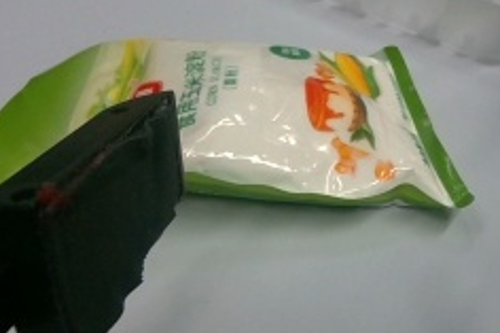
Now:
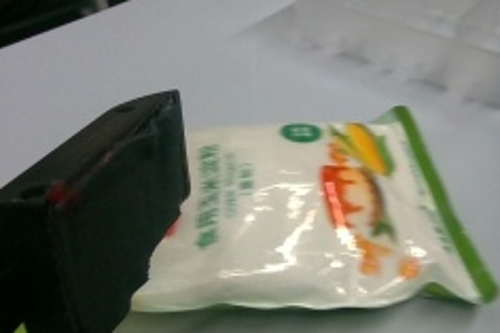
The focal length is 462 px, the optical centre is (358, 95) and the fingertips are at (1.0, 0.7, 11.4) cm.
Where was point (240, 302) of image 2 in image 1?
[212, 175]
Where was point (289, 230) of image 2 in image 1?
[268, 124]
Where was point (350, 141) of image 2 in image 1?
[339, 66]
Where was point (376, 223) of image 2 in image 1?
[355, 129]
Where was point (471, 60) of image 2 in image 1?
[465, 15]
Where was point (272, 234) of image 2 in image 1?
[251, 126]
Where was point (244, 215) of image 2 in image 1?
[225, 106]
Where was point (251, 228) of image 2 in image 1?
[230, 117]
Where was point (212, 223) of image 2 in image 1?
[192, 110]
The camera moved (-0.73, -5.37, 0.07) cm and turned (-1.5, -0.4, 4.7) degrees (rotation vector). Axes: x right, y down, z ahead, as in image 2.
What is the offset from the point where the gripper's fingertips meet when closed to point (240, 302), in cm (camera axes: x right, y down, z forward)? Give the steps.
Match in image 1: (212, 175)
Lens distortion: small
With the camera's turn undone = (212, 175) rotated by (1.5, 0.4, -4.7) degrees = (223, 174)
Parallax in y = 174 - 302 = -128 px
Pixels from centre = 174 - 95 = 79 px
Depth = (focal length * move down - pixels from centre * move ahead) / parallax = (462 * (-5.37) - 79 * 0.07) / (-128) = (-2480.94 - 5.53) / (-128) = -2486.47 / (-128) = 19.4 cm
Right of the camera = (x - centre x) * depth / focal length = (240 - 358) * 19.4 / 462 = -5.0 cm
Down from the camera = (y - centre y) * depth / focal length = (302 - 95) * 19.4 / 462 = 8.7 cm
Offset = (right, down, depth) - fingertips = (-5.0, 8.7, 19.4) - (1.0, 0.7, 11.4) = (-6.0, 8.0, 8.0) cm
Is that point where the fingertips would close? no
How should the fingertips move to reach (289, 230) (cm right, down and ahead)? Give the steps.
Match in image 1: (268, 124)
Lens distortion: small
With the camera's turn undone = (268, 124) rotated by (1.5, 0.4, -4.7) degrees = (274, 119)
Parallax in y = 119 - 230 = -111 px
Pixels from centre = 119 - 95 = 24 px
Depth = (focal length * move down - pixels from centre * move ahead) / parallax = (462 * (-5.37) - 24 * 0.07) / (-111) = (-2480.94 - 1.68) / (-111) = -2482.62 / (-111) = 22.4 cm
Right of the camera = (x - centre x) * depth / focal length = (289 - 358) * 22.4 / 462 = -3.3 cm
Down from the camera = (y - centre y) * depth / focal length = (230 - 95) * 22.4 / 462 = 6.5 cm
Offset = (right, down, depth) - fingertips = (-3.3, 6.5, 22.4) - (1.0, 0.7, 11.4) = (-4.3, 5.8, 11.0) cm
Is that point where the fingertips would close? no
